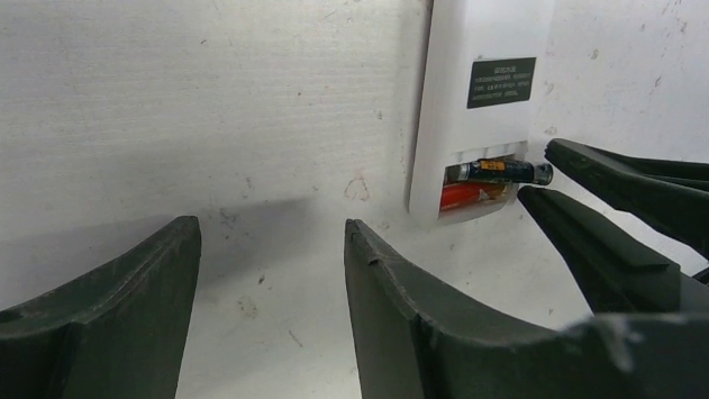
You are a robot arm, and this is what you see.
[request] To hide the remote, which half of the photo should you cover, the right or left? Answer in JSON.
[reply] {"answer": "right"}
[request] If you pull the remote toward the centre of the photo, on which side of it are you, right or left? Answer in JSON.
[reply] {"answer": "left"}
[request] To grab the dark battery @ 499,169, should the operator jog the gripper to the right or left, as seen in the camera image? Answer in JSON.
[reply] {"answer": "right"}
